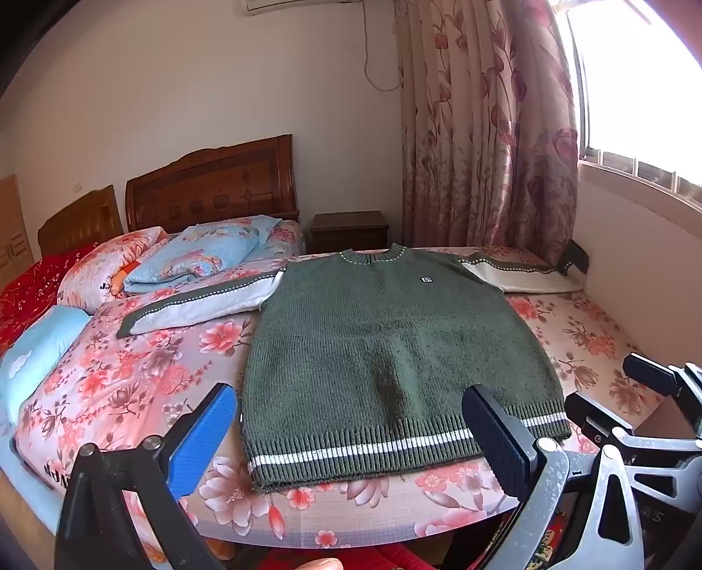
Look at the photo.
Q: Distance from camera to the spot at column 290, row 344: does it exceed 64 centimeters? Reply YES or NO.
A: NO
Q: How far away does the spot at column 165, row 376 sit from the point where this was shot?
A: 32.6 centimeters
Q: Is the spot at column 173, row 211 more in the foreground than the spot at column 459, row 352? Reply YES or NO.
A: NO
Q: Which one is closer to the lens, the spot at column 415, row 156 or the spot at column 508, row 457, in this image?
A: the spot at column 508, row 457
Q: Give me the depth of the spot at column 395, row 376.
A: 28.8 centimeters
Q: What distance separates the spot at column 290, row 344 from the spot at column 173, row 211?
A: 194.3 centimeters
